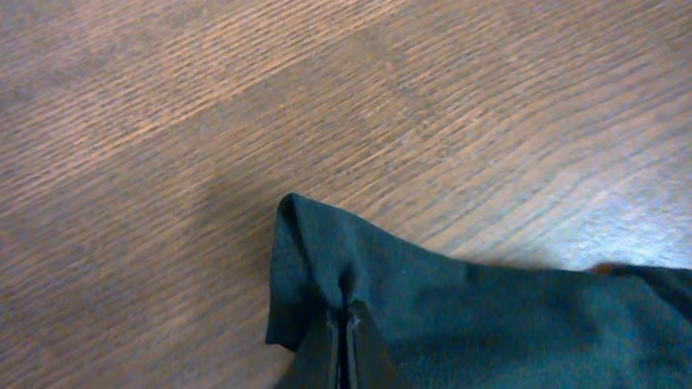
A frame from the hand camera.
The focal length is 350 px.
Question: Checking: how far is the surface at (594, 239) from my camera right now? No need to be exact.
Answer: 131 millimeters

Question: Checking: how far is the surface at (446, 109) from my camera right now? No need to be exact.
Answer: 136 millimeters

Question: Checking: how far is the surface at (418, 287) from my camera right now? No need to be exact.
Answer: 123 millimeters

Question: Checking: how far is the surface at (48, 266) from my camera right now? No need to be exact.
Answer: 121 millimeters

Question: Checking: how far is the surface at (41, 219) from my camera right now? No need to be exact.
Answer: 124 millimeters

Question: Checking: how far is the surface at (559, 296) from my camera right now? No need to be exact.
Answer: 124 millimeters

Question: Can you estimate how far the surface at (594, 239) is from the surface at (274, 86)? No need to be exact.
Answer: 134 millimeters

